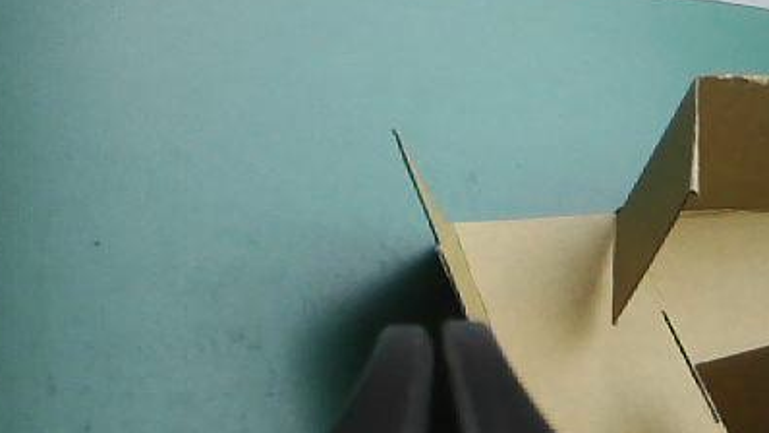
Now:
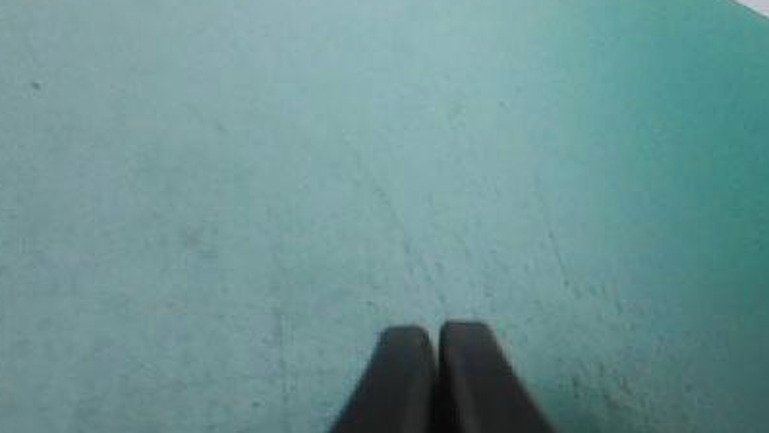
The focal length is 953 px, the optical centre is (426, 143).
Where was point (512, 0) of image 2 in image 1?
[519, 70]
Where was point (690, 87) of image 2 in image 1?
hidden
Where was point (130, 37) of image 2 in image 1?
[171, 188]
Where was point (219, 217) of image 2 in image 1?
[261, 314]
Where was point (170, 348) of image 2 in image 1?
[231, 426]
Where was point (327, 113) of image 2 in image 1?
[349, 208]
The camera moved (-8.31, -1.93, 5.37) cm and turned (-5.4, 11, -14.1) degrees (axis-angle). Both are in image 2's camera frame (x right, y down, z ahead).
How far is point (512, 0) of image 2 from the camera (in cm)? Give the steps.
Match in image 1: (519, 70)
Lens distortion: small
Corrected for the turn = (519, 70) rotated by (5.4, -11, 14.1) degrees = (364, -18)
Parallax in x = 364 - 512 = -148 px
Pixels from centre = 364 - 426 = -62 px
Depth = (focal length × move right - pixels from centre × move ahead) / parallax = (953 × (-8.31) - (-62) × 5.37) / (-148) = (-7919.43 - (-332.94)) / (-148) = -7586.49 / (-148) = 51.3 cm
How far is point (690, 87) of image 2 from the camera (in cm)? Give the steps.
Match in image 1: hidden, so can't triangulate
Estimated depth ≈ 59.5 cm
